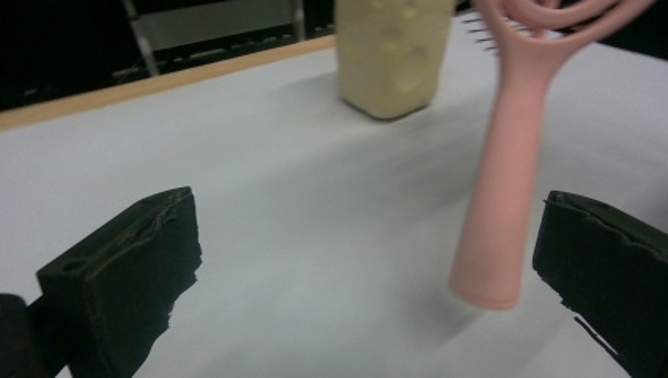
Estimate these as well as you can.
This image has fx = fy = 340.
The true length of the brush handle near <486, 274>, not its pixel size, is 4.2 in.
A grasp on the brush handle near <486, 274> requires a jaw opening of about 0.9 in.
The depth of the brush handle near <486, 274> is 5.8 in.
